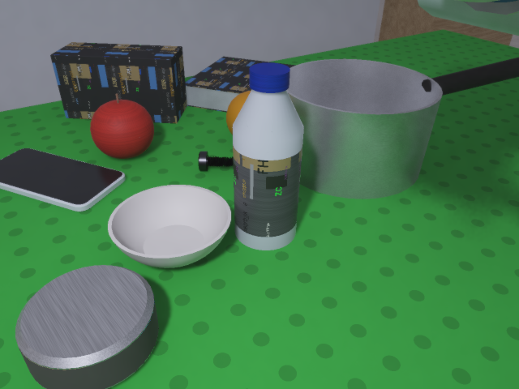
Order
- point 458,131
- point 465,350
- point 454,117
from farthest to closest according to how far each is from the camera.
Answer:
point 454,117
point 458,131
point 465,350

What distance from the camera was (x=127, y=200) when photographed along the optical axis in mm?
383

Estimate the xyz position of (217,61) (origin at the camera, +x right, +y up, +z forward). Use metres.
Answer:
(-0.070, 0.221, 0.724)

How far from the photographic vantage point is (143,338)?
0.892ft

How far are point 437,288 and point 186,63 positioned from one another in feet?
2.657

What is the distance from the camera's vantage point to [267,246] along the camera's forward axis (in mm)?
378

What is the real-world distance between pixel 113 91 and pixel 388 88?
0.356 meters

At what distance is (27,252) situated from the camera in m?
0.374

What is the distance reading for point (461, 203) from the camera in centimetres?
44.4

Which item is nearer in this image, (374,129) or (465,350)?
(465,350)

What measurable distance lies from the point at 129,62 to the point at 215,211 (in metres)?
0.275

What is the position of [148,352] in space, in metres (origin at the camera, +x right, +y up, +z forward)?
(-0.072, -0.104, 0.283)

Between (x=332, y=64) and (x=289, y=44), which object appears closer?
(x=332, y=64)

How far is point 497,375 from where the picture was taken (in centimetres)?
28.2

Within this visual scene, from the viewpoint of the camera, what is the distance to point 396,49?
917mm

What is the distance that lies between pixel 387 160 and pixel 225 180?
0.560 ft

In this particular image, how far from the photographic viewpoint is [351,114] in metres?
0.397
